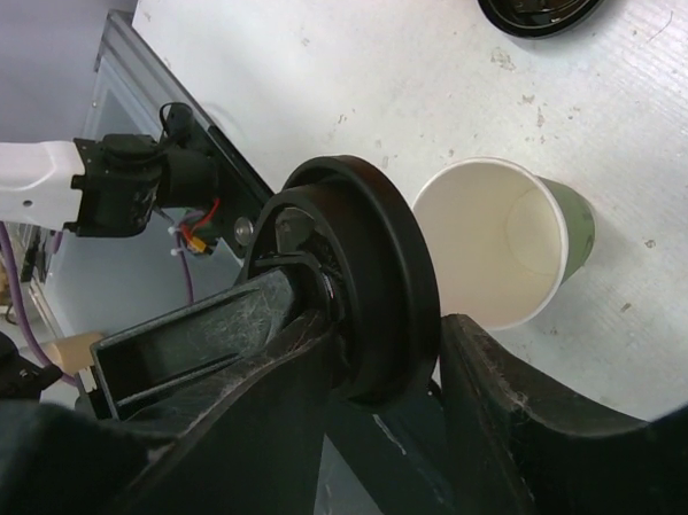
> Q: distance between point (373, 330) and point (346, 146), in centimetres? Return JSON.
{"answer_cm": 33.1}
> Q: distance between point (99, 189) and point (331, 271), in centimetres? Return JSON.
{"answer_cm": 36.8}
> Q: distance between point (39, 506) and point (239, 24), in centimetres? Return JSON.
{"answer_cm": 55.6}
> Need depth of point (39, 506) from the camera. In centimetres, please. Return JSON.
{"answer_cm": 3.4}
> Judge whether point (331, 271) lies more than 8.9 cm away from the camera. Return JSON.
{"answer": true}
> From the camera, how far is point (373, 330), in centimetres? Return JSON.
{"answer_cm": 13.4}
